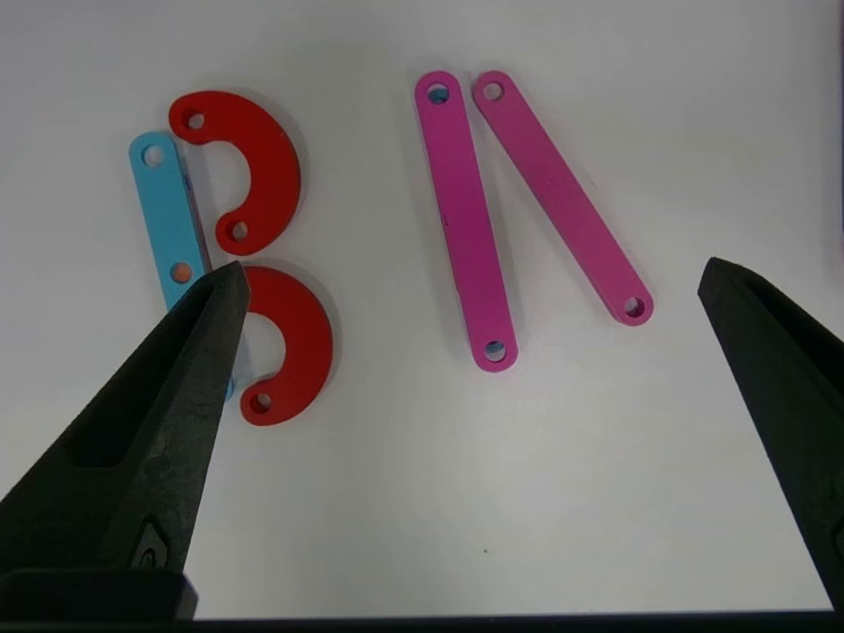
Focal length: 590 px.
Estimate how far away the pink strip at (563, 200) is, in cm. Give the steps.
True size ≈ 13.0 cm
Edges: (482, 74), (642, 322)
Apparent size = √((642 − 482)² + (322 − 74)²) = 295 px
Distance = focal length × true size ÷ apparent size = 590 × 13.0 ÷ 295 = 26.0 cm
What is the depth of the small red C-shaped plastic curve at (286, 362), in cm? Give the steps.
True size ≈ 6.5 cm
Edges: (285, 420), (289, 276)
Apparent size = √((289 − 285)² + (420 − 276)²) = 144 px
Distance = focal length × true size ÷ apparent size = 590 × 6.5 ÷ 144 = 26.6 cm
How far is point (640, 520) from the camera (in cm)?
27.3
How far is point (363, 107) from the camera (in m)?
0.258
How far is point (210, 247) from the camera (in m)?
0.262
